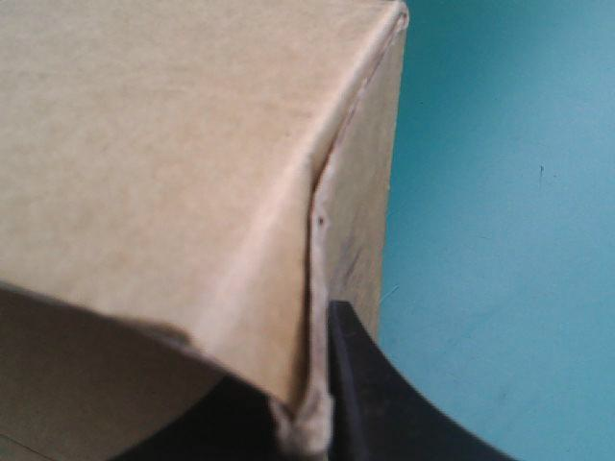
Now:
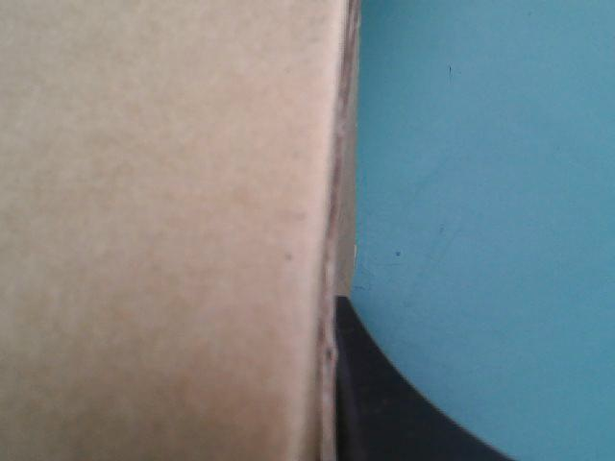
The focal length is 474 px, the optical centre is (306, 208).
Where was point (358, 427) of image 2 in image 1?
on the gripper
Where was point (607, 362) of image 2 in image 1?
out of view
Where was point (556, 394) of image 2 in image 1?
out of view
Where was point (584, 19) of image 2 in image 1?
out of view
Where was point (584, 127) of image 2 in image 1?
out of view
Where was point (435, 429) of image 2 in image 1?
on the gripper
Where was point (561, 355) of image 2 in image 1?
out of view
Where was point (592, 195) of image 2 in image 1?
out of view
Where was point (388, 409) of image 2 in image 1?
on the gripper
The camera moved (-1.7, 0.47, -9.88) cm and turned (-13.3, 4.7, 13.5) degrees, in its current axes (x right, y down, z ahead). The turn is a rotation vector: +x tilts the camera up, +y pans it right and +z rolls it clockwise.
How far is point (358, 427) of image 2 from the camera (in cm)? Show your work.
Match in image 1: it moves with the camera, so can't triangulate
Depth: about 6.7 cm
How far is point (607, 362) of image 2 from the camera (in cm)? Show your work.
Match in image 1: out of view, so can't triangulate
Depth: about 25.7 cm
